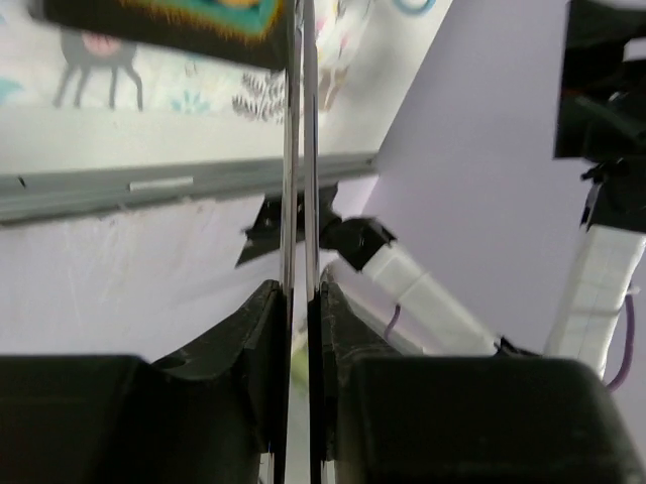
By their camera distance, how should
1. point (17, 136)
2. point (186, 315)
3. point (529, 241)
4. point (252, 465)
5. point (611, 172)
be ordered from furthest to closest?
point (529, 241) > point (186, 315) > point (611, 172) > point (17, 136) > point (252, 465)

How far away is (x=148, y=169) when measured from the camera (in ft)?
1.121

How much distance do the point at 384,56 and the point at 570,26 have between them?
253 mm

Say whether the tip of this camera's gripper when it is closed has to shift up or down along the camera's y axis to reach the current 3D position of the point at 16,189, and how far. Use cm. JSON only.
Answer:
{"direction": "up", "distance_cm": 5.5}

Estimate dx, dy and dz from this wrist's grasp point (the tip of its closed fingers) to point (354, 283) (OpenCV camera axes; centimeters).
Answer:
(9.3, 6.8, 73.3)

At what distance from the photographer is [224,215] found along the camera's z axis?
46.6 centimetres

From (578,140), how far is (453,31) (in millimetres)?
437

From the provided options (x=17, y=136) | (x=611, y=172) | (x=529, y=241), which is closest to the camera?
(x=17, y=136)

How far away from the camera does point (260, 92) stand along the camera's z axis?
1.307ft

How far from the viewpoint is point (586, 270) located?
1.435 feet

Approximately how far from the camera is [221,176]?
430 millimetres

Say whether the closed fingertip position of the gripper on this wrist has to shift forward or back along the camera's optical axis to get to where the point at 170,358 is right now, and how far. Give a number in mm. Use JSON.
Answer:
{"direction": "back", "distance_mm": 72}

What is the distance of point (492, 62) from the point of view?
686mm

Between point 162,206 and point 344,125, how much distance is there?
31.7cm

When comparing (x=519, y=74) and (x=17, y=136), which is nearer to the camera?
(x=17, y=136)

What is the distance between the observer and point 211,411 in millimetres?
65

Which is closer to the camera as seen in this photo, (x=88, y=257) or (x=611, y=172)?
(x=88, y=257)

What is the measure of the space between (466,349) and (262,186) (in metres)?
0.332

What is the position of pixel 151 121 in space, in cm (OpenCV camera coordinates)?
(-13.1, -10.0, 31.5)

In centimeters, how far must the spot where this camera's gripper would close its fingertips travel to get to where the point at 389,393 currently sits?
11.1

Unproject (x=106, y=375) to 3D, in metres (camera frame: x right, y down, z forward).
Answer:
(-0.021, 0.013, 0.040)

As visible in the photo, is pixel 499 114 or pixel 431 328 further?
pixel 499 114

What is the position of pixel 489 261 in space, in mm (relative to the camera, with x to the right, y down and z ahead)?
(339, 31, 771)

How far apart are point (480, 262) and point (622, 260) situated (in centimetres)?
35.8

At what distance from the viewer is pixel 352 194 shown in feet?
2.546

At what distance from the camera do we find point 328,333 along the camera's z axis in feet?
0.307

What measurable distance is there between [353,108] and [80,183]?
0.399 meters
